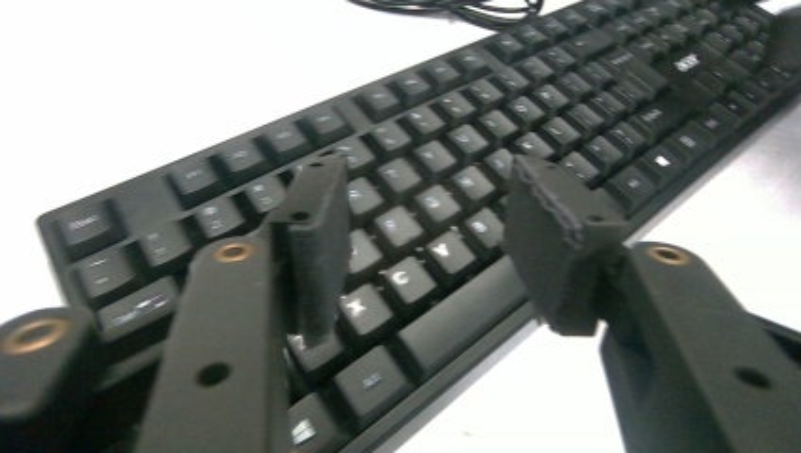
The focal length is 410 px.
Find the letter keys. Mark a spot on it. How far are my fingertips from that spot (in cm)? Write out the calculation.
Where the fingertips would meet: at (418, 208), depth ≈ 10.8 cm
Letter keys: at (416, 227), depth ≈ 15.1 cm
Forward = object depth - fingertip depth = 15.1 - 10.8 = 4.3 cm
Right of the fingertips ≈ 0.1 cm
Down from the fingertips ≈ 0.5 cm
Total distance = sqrt(forward^2 + right^2 + down^2) = sqrt(4.3^2 + 0.1^2 + 0.5^2) = 4.3 cm
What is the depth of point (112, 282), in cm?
12.8
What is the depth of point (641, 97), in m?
0.209
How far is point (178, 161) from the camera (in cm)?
15.8
